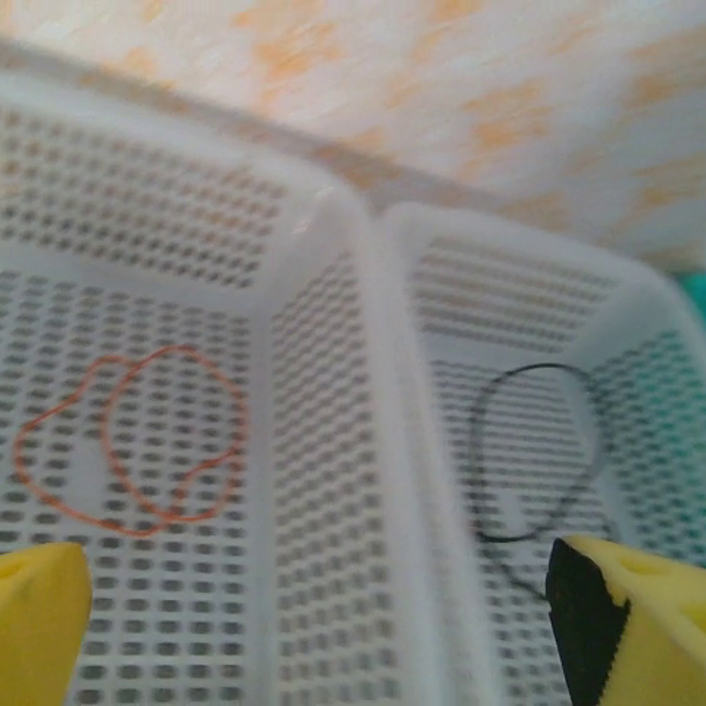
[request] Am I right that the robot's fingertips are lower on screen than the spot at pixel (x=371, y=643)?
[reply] No.
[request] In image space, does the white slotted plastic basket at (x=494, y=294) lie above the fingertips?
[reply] Yes.
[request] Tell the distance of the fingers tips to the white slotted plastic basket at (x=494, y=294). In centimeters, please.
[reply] 36.5 cm.
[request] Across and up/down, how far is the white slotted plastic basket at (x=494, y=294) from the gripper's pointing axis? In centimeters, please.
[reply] Right: 13.0 cm / down: 7.3 cm.
